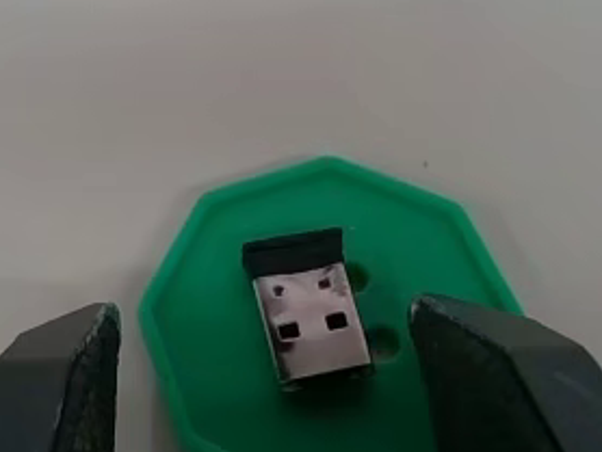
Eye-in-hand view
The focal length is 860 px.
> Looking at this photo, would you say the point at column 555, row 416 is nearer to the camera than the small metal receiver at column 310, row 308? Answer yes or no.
Yes.
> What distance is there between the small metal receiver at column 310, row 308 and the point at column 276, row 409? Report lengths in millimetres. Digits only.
14
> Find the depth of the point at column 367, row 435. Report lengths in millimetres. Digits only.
107
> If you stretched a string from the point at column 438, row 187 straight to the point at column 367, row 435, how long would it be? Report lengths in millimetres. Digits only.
42
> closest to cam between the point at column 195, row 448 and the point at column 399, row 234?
point at column 195, row 448
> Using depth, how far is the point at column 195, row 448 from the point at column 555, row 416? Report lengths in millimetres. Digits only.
48
